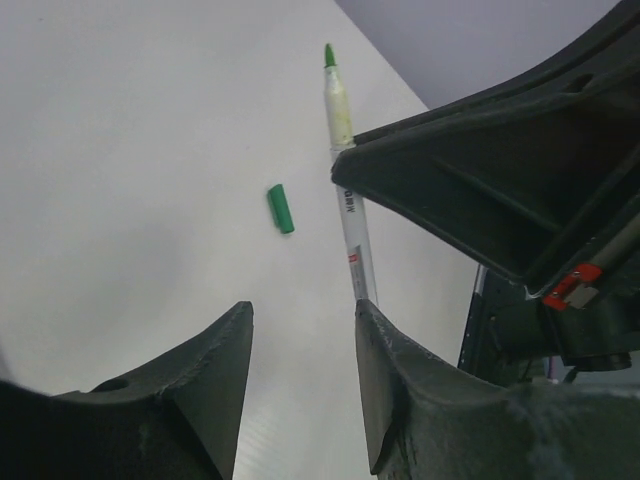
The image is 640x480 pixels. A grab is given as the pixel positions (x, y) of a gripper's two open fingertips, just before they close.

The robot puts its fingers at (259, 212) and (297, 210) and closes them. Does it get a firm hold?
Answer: Yes

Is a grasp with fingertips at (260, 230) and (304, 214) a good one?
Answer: Yes

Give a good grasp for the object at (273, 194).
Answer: [[263, 214], [295, 208]]

